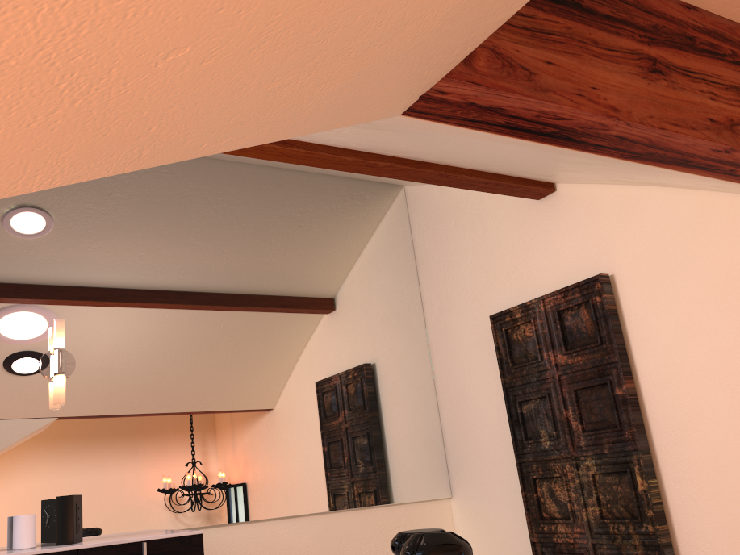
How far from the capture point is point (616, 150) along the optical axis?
149 centimetres

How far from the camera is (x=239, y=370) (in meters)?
3.10

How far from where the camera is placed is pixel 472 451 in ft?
11.0

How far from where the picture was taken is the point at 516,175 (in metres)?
2.85

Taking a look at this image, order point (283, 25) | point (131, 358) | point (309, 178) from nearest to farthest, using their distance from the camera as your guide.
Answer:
point (283, 25), point (131, 358), point (309, 178)

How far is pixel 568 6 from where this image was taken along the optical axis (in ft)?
4.64

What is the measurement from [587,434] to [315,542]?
1.25 m

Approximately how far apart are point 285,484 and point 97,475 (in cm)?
78

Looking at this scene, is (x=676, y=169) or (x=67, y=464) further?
(x=67, y=464)

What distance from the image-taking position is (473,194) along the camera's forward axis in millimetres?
3467

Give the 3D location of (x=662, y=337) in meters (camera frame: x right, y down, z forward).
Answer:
(1.02, 0.21, 2.51)

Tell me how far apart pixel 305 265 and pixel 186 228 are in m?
0.59

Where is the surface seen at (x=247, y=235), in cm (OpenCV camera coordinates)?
(-58, -20, 337)

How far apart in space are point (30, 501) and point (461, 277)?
2098 mm

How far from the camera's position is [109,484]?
106 inches

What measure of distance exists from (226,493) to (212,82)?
2565 mm

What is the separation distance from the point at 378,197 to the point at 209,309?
3.92 ft

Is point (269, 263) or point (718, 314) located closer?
point (718, 314)

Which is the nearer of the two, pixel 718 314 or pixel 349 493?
pixel 718 314

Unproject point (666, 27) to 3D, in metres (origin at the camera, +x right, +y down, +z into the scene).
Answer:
(0.63, -0.53, 1.58)

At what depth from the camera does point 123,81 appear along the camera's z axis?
1.68 feet

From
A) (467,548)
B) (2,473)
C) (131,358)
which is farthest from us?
(131,358)

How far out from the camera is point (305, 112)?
2.86ft
